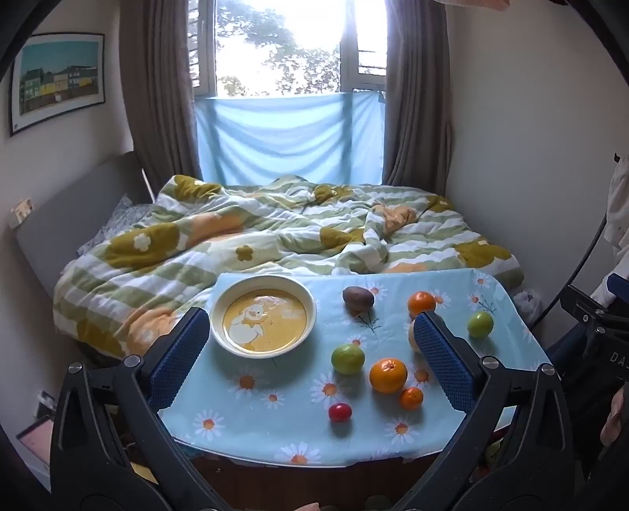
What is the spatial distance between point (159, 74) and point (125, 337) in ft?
4.693

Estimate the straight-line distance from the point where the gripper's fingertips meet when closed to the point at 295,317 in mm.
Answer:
328

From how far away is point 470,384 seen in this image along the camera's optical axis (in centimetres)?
5.7

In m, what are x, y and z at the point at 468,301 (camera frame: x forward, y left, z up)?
(0.449, -0.348, -0.138)

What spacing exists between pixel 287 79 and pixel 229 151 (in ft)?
2.086

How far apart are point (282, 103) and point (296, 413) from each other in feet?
5.275

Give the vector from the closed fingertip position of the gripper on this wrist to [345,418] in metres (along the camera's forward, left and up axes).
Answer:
(0.134, -0.044, -0.210)

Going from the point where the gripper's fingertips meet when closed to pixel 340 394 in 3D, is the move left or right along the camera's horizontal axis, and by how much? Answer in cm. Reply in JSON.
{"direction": "right", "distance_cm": 4.2}

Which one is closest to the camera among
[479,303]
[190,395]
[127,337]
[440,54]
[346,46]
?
[190,395]

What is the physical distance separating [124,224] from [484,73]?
2.059m

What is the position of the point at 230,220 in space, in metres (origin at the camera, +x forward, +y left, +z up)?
(0.983, 0.349, 0.085)

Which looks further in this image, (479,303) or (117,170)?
(117,170)

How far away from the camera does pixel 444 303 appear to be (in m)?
0.453

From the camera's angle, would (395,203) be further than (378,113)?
No

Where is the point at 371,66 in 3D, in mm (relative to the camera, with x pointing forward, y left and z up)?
(1296, -396, 1177)

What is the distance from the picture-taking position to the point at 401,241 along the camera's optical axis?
39.00 inches

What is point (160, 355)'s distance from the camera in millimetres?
69

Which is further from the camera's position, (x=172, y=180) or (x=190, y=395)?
(x=172, y=180)

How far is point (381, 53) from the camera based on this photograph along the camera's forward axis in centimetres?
123.8

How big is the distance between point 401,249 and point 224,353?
78.0 cm

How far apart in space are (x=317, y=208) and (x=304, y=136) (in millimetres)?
603

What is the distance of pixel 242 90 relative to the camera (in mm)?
1353

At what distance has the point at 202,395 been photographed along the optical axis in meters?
0.299

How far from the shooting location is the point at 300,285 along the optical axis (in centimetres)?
46.9

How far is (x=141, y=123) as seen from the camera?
1152 millimetres

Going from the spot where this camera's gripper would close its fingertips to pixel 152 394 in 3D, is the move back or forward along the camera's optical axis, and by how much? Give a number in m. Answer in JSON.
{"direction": "back", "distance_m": 0.075}

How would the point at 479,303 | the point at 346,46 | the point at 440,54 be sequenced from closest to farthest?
the point at 479,303
the point at 440,54
the point at 346,46
